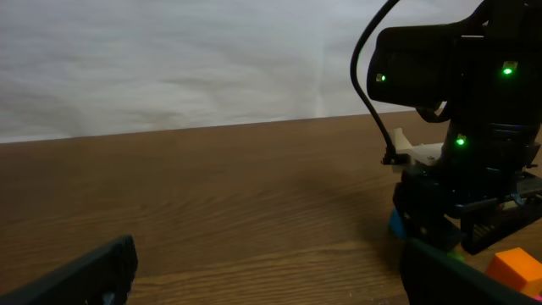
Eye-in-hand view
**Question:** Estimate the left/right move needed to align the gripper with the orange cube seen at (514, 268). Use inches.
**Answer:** 8.1 in right

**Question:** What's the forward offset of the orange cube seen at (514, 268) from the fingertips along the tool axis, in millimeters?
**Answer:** 107 mm

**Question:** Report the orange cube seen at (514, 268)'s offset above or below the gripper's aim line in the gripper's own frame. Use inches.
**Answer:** 4.6 in down

